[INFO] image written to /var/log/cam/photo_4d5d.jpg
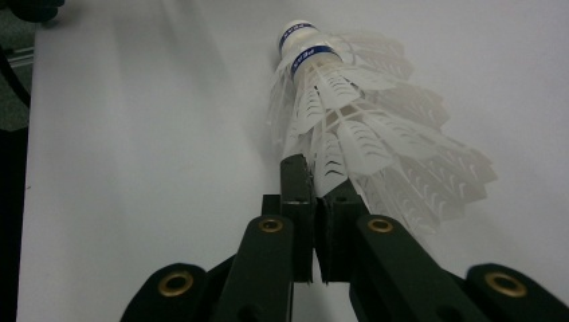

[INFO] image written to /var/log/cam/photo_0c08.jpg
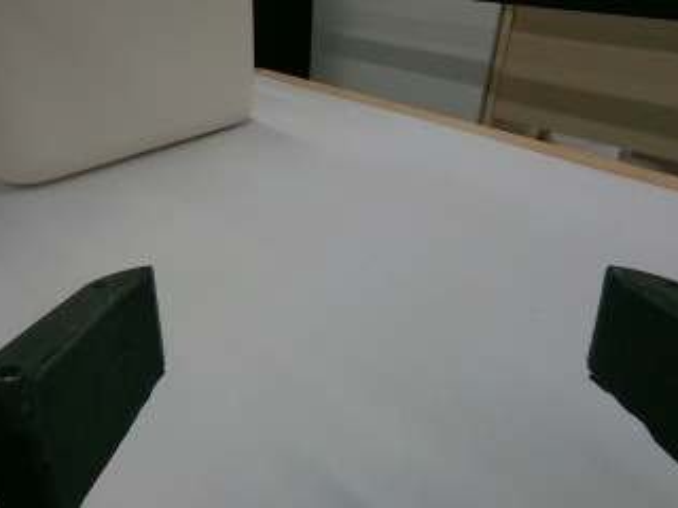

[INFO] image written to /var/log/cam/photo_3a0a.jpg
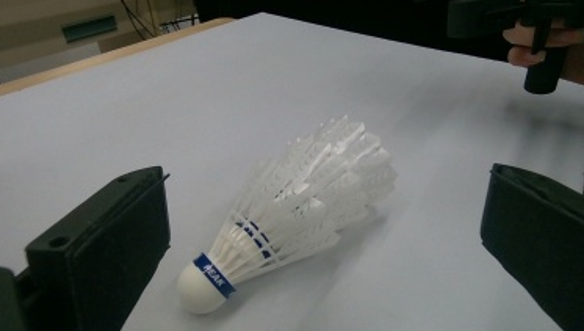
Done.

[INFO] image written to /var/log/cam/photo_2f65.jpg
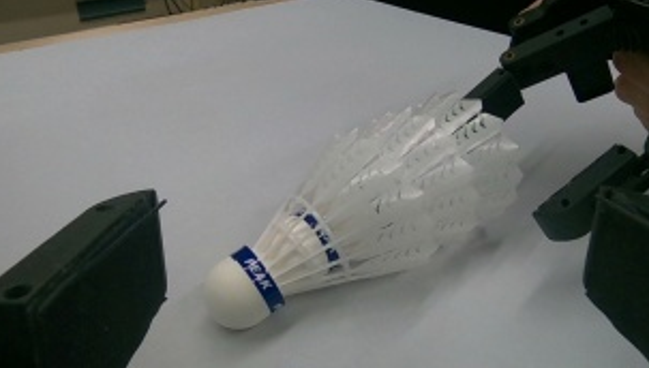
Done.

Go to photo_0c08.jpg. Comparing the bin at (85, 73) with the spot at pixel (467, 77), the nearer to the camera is the bin at (85, 73).
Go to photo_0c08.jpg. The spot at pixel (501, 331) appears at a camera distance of 0.224 metres.
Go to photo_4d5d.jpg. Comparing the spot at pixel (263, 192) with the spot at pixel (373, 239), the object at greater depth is the spot at pixel (263, 192).
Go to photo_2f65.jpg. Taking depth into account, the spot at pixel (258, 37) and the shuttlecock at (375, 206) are 0.335 metres apart.
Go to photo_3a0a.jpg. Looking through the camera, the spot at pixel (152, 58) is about 0.440 metres away.
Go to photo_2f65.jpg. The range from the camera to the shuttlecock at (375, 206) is 0.166 metres.
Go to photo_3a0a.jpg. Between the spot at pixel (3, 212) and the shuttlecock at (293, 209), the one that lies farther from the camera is the spot at pixel (3, 212).
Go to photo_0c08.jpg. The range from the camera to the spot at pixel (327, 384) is 0.193 metres.
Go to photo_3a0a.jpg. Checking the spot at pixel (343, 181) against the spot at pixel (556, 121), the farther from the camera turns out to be the spot at pixel (556, 121).
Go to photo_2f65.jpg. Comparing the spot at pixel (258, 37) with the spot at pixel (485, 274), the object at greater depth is the spot at pixel (258, 37).
